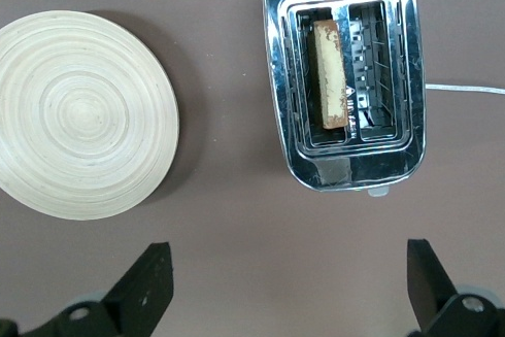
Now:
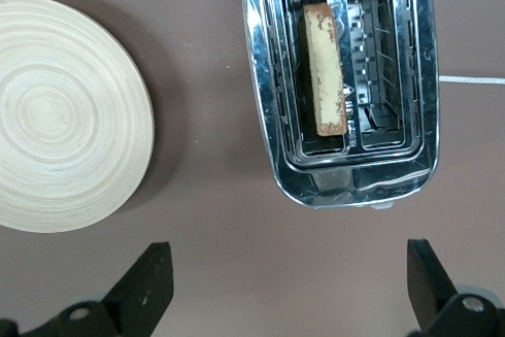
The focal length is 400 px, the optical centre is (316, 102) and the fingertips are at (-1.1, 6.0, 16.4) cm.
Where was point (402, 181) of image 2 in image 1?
[394, 168]
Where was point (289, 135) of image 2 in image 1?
[300, 129]
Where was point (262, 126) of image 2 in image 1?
[277, 119]
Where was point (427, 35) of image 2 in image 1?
[414, 46]
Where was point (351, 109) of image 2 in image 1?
[352, 107]
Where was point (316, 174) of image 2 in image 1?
[322, 162]
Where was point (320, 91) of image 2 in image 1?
[327, 89]
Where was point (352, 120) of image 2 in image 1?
[353, 115]
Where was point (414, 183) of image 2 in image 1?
[405, 170]
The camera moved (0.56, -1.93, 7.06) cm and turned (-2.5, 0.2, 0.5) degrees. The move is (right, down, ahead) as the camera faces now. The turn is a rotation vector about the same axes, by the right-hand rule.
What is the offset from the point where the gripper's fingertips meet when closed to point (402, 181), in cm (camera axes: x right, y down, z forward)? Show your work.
In image 1: (394, 168)
Lens distortion: small
Without the rotation = (394, 168) rotated by (2.5, -0.2, -0.5) degrees = (393, 149)
Parallax in y = 149 - 181 = -32 px
Pixels from centre = 149 - 102 = 47 px
Depth = (focal length * move down - pixels from centre * move ahead) / parallax = (400 * (-1.93) - 47 * 7.06) / (-32) = (-772 - 331.82) / (-32) = -1103.82 / (-32) = 34.5 cm
Right of the camera = (x - centre x) * depth / focal length = (402 - 316) * 34.5 / 400 = 7.4 cm
Down from the camera = (y - centre y) * depth / focal length = (181 - 102) * 34.5 / 400 = 6.8 cm
Offset = (right, down, depth) - fingertips = (7.4, 6.8, 34.5) - (-1.1, 6.0, 16.4) = (8.5, 0.8, 18.1) cm
Would the fingertips close on that exact spot? no
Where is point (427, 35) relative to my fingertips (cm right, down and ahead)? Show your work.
In image 1: (414, 46)
Lens distortion: small
Without the rotation = (414, 46) rotated by (2.5, -0.2, -0.5) degrees = (413, 27)
Parallax in x = 413 - 427 = -14 px
Pixels from centre = 413 - 316 = 97 px
Depth = (focal length * move right - pixels from centre * move ahead) / parallax = (400 * 0.56 - 97 * 7.06) / (-14) = (224 - 684.82) / (-14) = -460.82 / (-14) = 32.9 cm
Right of the camera = (x - centre x) * depth / focal length = (427 - 316) * 32.9 / 400 = 9.1 cm
Down from the camera = (y - centre y) * depth / focal length = (35 - 102) * 32.9 / 400 = -5.5 cm
Offset = (right, down, depth) - fingertips = (9.1, -5.5, 32.9) - (-1.1, 6.0, 16.4) = (10.2, -11.5, 16.5) cm
Would the fingertips close on that exact spot? no
